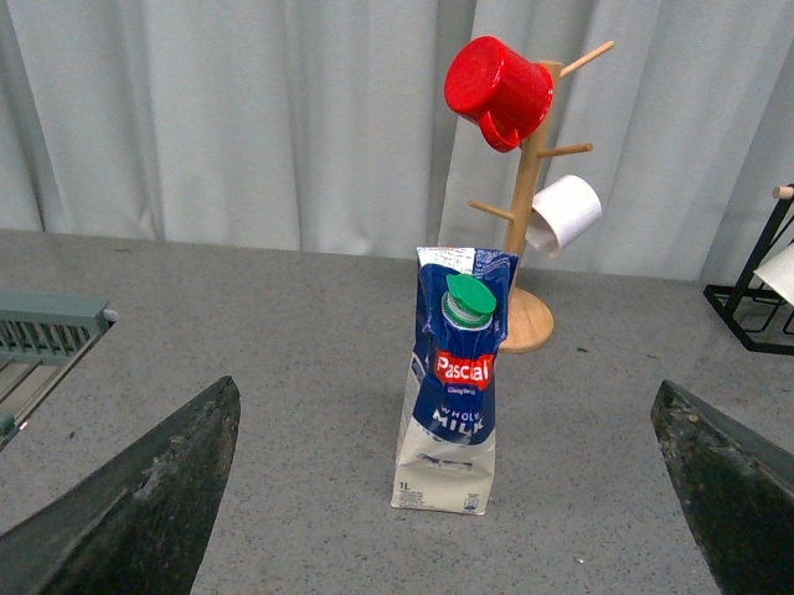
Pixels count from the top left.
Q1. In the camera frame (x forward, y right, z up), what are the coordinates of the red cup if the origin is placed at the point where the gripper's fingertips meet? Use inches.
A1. (11.9, 3.1, 7.7)

